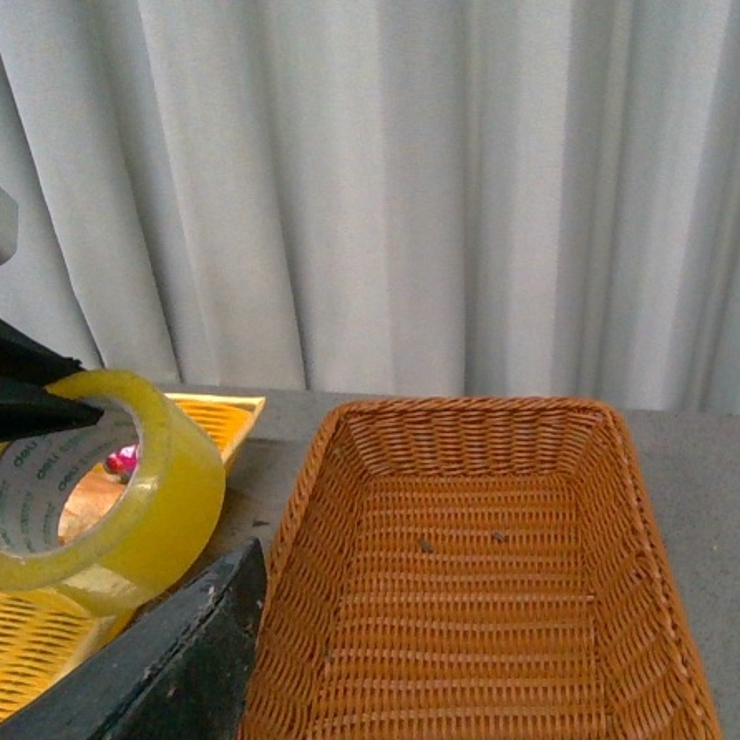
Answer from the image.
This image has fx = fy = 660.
If the gripper must move toward the tape, should it shift left or right in the camera image?
left
Would turning the camera left swing it away from or toward the tape?
toward
